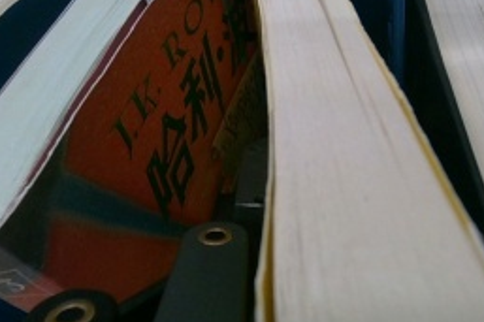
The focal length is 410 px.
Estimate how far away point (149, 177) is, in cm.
9.3
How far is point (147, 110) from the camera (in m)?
0.092
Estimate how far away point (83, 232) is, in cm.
7.2
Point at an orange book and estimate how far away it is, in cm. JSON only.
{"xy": [100, 177], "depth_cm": 7.7}
